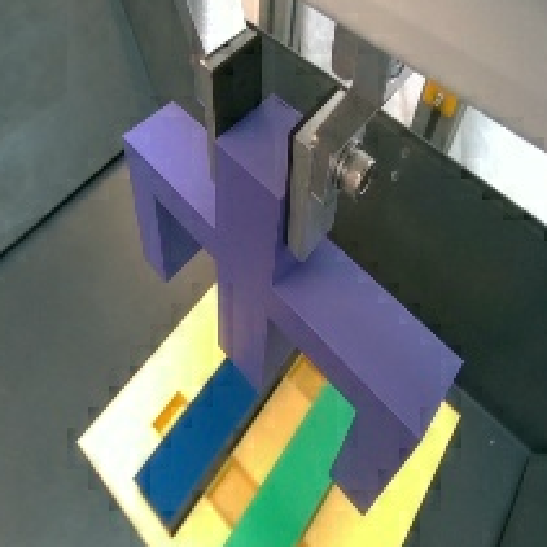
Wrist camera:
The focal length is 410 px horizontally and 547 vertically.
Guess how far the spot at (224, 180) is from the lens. 0.143 m
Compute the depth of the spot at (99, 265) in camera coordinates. 0.458 m
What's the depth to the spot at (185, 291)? 0.454 m
